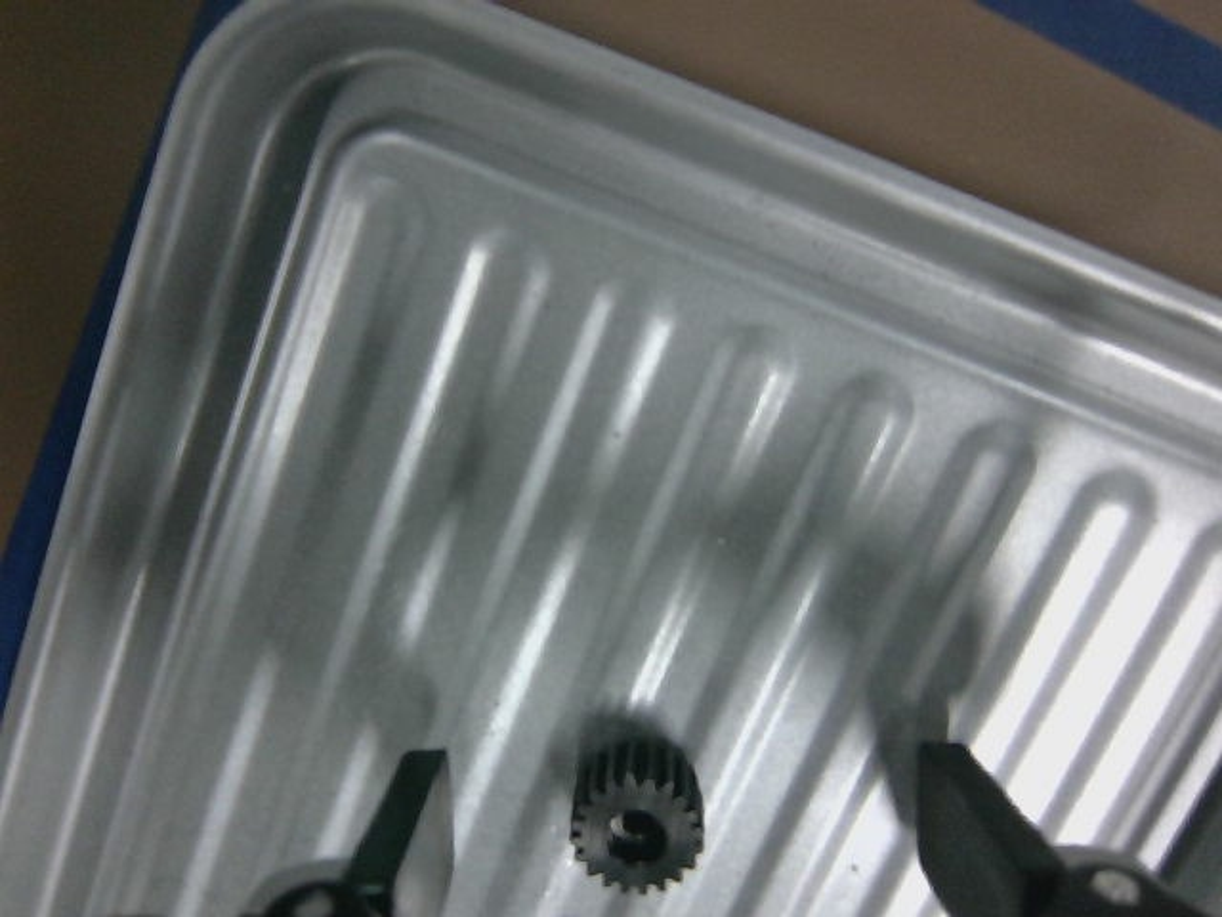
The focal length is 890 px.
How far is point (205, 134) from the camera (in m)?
0.13
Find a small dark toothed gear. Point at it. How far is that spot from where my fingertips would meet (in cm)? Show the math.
Where the fingertips would meet: at (680, 778), depth ~ 16.0 cm
Small dark toothed gear: at (638, 807), depth ~ 13.6 cm
Ahead = object depth - fingertip depth = 13.6 - 16.0 = -2.4 cm
Right of the fingertips ~ -0.8 cm
Down from the fingertips ~ -0.4 cm
Distance = sqrt(ahead**2 + right**2 + down**2) = sqrt((-2.4)**2 + (-0.8)**2 + (-0.4)**2) = 2.6 cm
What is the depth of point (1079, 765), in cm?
14.5
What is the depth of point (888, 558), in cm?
14.1
